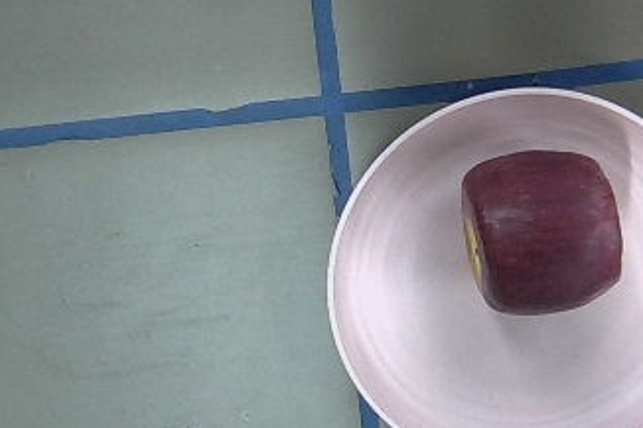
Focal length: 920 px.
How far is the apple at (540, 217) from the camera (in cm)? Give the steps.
Real size ≈ 7.2 cm
Opposite edges: (531, 151), (553, 309)
Apparent size = √((553 − 531)² + (309 − 151)²) = 160 px
Distance from the camera = focal length × real size / apparent size = 920 × 7.2 / 160 = 41.4 cm
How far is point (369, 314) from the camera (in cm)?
47.4
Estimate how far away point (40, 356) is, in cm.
49.0
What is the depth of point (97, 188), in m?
0.470
